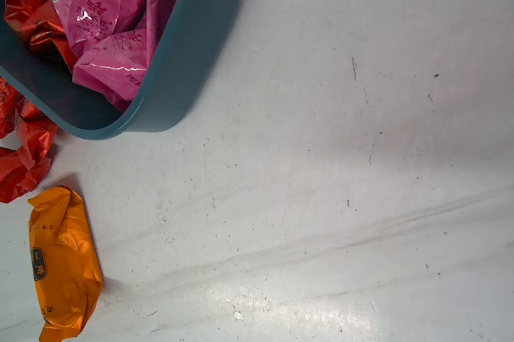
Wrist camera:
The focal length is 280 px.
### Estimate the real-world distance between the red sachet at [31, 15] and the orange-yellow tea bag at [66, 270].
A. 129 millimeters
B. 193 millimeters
B.

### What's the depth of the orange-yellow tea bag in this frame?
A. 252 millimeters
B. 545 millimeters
A.

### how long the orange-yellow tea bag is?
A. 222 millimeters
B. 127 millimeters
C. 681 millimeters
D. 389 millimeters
B.

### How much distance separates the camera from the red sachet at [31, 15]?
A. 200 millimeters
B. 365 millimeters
A.

